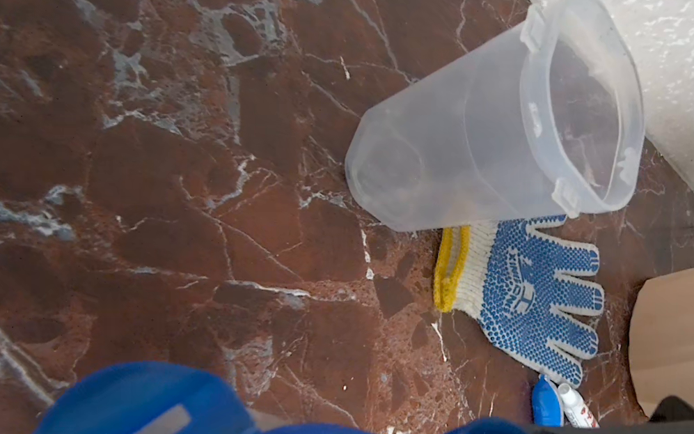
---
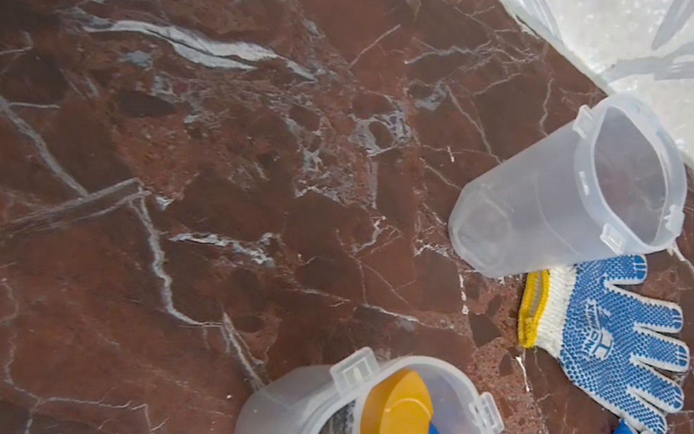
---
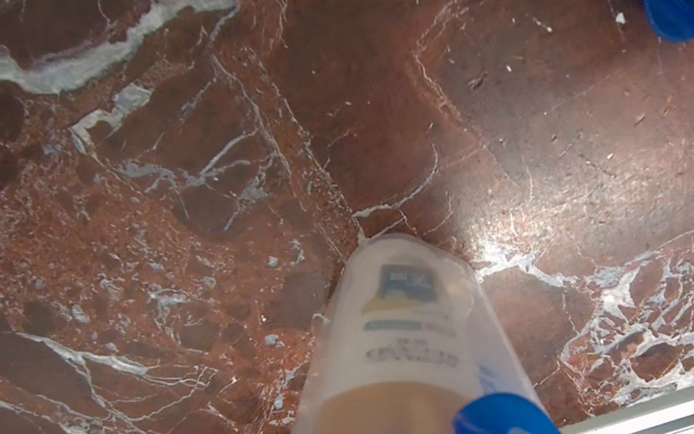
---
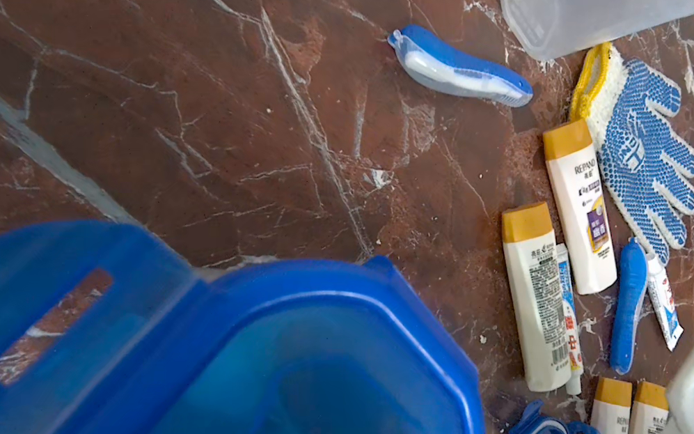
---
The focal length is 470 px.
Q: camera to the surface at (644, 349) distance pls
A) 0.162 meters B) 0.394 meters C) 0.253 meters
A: B
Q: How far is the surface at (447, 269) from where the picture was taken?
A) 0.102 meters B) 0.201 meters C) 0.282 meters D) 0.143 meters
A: C
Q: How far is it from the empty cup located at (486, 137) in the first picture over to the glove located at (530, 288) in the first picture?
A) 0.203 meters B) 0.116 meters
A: A
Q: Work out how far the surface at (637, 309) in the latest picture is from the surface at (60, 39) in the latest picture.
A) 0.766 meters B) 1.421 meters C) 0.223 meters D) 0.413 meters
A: D
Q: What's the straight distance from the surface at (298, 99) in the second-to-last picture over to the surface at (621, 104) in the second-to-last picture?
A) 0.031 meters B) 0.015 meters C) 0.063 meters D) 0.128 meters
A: D
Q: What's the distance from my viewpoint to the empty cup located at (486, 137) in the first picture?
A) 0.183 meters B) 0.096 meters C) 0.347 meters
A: A
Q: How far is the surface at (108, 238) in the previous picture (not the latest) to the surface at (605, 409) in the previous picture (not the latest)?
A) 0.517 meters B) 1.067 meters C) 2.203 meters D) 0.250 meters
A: D
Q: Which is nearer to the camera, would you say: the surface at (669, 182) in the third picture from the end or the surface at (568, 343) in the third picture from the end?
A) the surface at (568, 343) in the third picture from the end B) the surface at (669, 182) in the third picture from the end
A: B
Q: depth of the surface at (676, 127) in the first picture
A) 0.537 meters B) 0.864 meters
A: A
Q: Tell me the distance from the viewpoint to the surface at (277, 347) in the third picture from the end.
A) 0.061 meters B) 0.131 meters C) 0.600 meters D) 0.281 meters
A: D
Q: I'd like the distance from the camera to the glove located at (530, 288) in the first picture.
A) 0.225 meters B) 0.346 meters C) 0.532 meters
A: B
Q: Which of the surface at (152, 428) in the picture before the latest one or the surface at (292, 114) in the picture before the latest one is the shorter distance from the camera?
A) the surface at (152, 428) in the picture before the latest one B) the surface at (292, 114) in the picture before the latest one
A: B
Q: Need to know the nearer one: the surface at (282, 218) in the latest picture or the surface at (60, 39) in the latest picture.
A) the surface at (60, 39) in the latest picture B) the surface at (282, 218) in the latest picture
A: A
